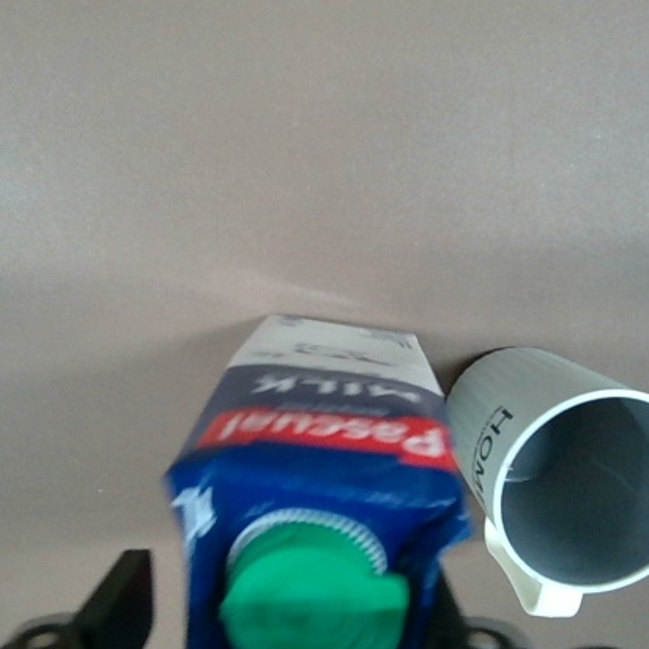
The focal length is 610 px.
Operator: What horizontal-and-vertical displacement aligns the gripper with the blue carton at (322, 443)? Measure in cm. Positive means left and up.
Robot: [-1.2, 4.8]
Operator: How should I move, left or right, to get my gripper in line with the cup at (596, 490)?
Robot: right
Operator: What's the range from the camera to the blue carton at (322, 443)? Measure in cm.
Robot: 13.9
